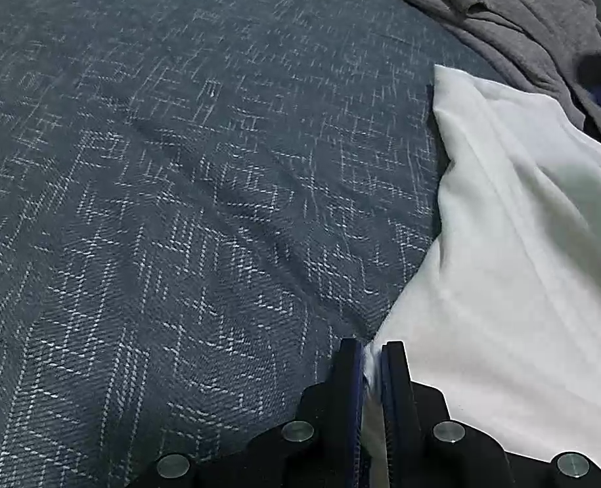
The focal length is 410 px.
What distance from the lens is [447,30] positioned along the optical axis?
0.351 meters

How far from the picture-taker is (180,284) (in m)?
0.127

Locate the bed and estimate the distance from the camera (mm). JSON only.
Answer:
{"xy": [104, 164], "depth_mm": 147}

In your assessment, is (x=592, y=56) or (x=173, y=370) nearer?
(x=173, y=370)

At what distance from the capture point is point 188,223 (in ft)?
0.464

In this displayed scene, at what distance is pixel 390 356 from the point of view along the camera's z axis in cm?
11.1

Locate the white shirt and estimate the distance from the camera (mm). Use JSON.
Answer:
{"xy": [583, 295], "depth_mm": 171}

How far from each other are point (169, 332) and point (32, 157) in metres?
0.098

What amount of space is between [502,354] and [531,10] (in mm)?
395

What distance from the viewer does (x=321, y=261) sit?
0.478 ft

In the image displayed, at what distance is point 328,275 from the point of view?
0.469ft

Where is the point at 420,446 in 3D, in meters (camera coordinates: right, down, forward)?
(0.024, 0.043, 0.076)

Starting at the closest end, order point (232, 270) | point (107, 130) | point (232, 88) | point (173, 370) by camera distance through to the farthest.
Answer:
point (173, 370), point (232, 270), point (107, 130), point (232, 88)

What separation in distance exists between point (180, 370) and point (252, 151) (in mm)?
98

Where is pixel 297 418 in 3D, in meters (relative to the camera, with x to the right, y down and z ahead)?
(-0.002, 0.040, 0.088)

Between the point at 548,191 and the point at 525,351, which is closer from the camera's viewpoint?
the point at 525,351

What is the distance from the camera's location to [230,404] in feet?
0.356

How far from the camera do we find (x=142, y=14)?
0.228m

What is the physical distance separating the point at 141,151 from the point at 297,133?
0.240ft
